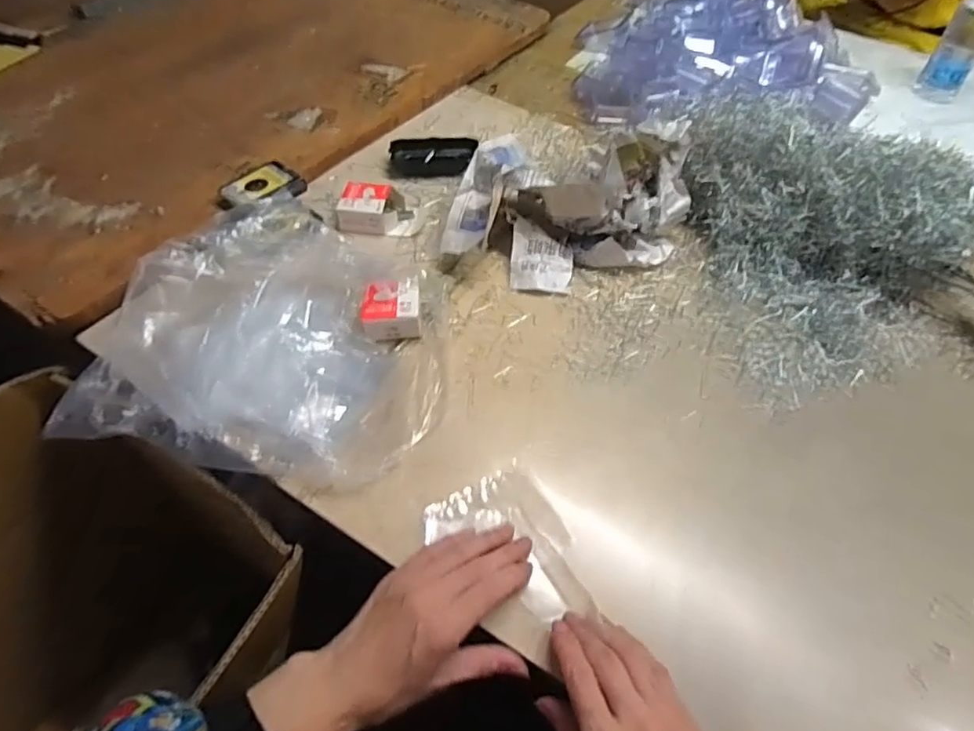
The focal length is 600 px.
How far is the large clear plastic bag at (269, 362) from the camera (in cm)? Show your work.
Edges: (63, 400), (442, 400)
Physical size ~ 34.7 cm
Apparent size = 442 - 63 = 379 px
Distance from the camera = focal length * physical size / apparent size = 600 * 34.7 / 379 = 54.9 cm
